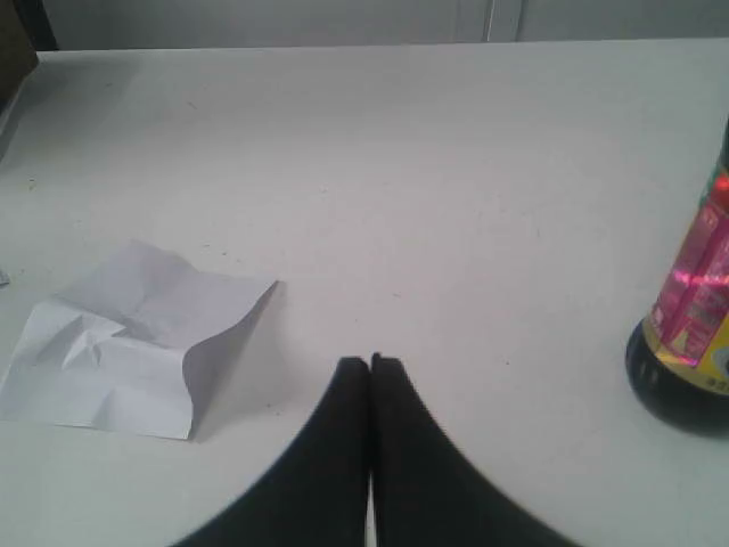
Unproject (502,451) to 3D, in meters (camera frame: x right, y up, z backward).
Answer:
(0.067, -0.097, -0.270)

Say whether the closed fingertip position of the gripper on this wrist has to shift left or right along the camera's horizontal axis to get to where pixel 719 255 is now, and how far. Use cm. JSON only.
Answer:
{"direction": "right", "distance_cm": 14.0}

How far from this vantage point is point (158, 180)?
457 mm

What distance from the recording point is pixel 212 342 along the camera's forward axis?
0.298 m

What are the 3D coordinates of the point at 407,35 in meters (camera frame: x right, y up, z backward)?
(0.085, 0.401, -1.064)

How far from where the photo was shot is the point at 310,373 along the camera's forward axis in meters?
0.306

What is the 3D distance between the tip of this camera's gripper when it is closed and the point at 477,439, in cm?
17.6

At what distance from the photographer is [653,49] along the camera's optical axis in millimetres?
677

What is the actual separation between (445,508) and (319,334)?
10.45 inches

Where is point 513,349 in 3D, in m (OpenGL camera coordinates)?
(0.086, -0.058, -0.321)

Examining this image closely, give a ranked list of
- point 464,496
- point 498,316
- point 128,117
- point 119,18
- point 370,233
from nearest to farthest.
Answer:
point 464,496 → point 498,316 → point 370,233 → point 128,117 → point 119,18

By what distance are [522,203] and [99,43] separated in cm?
92.1

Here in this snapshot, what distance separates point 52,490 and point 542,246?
1.050 ft

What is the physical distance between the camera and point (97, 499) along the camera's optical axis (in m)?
0.253

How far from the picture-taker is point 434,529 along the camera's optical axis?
0.061m

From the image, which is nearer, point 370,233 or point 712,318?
point 712,318

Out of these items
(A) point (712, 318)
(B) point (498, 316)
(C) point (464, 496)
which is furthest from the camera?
(B) point (498, 316)

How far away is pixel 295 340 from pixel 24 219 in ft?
0.791

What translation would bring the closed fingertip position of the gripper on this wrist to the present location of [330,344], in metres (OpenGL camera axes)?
(-0.020, -0.024, -0.203)

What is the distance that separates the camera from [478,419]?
0.284m

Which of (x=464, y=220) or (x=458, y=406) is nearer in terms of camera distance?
(x=458, y=406)

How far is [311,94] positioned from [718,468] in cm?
46.9

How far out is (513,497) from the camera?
25.3 cm

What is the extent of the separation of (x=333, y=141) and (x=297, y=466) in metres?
0.450

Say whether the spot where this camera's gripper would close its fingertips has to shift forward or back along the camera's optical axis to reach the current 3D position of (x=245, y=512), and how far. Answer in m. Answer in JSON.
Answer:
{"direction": "back", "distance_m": 0.055}

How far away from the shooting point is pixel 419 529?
6.1 cm

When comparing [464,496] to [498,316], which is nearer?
[464,496]
